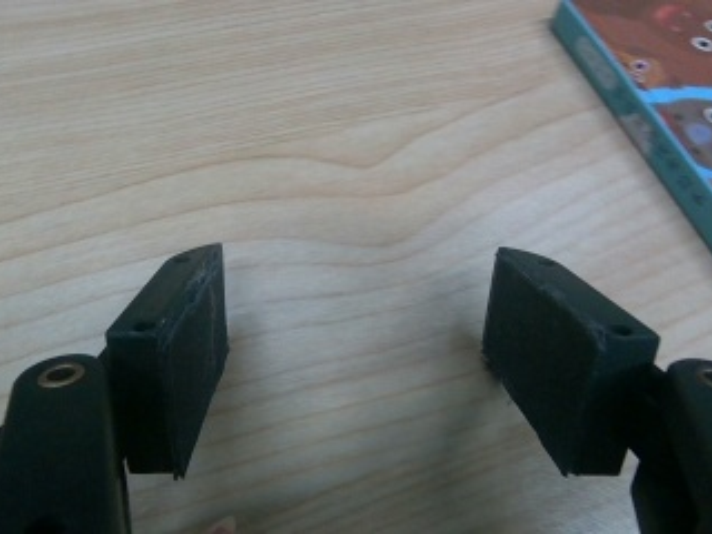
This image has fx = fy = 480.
The scene depth at the point at (552, 45) is 15.9 centimeters.
The point at (159, 341) appears at a camera distance of 6.4 centimeters.
Between the point at (657, 477) and the point at (230, 503), the one that comes first in depth is the point at (657, 477).
